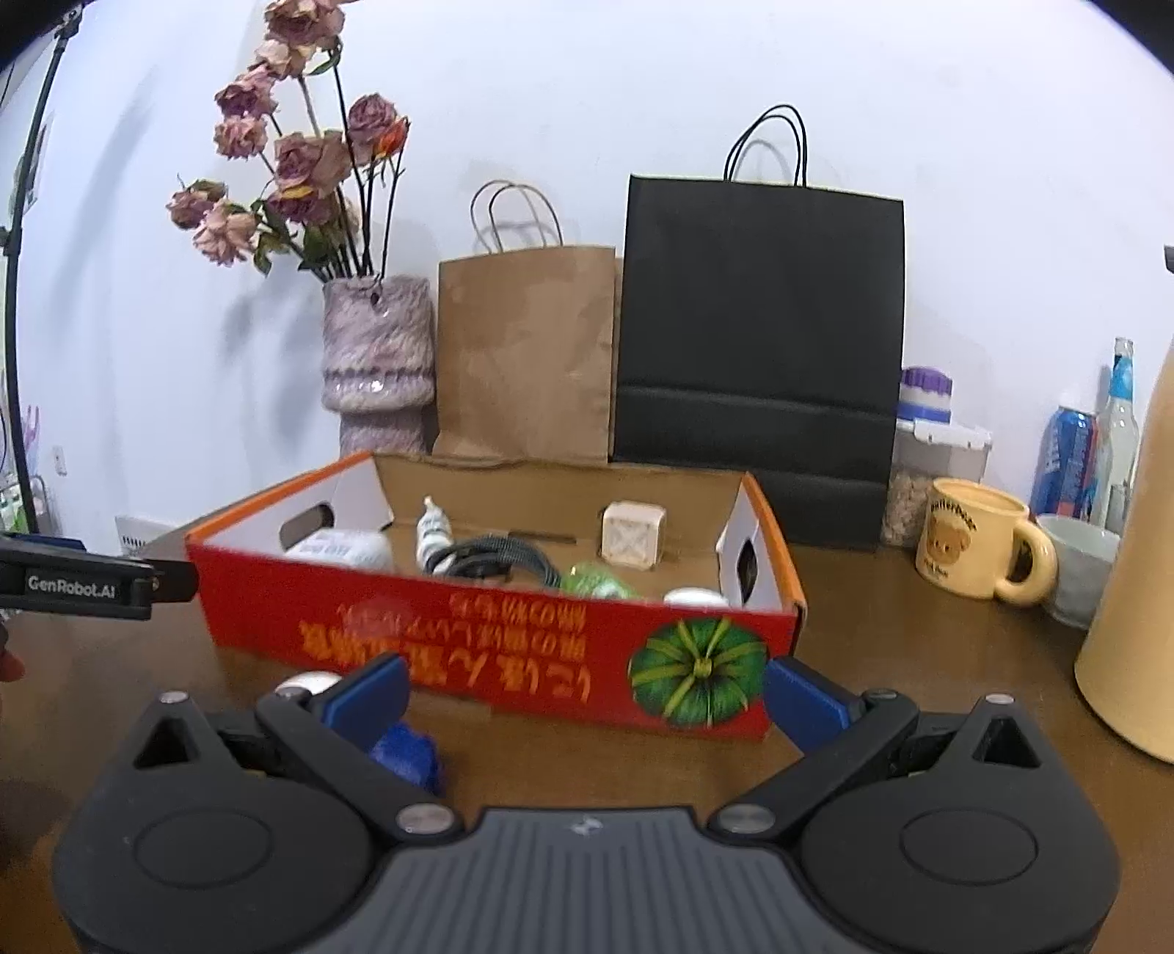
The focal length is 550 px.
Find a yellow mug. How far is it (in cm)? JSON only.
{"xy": [976, 539], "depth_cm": 35.0}
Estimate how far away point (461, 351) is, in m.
0.552
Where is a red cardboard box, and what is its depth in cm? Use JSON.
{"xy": [513, 646], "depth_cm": 22.7}
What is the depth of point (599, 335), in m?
0.509
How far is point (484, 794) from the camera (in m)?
0.196
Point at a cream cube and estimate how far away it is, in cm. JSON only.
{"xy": [632, 533], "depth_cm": 39.7}
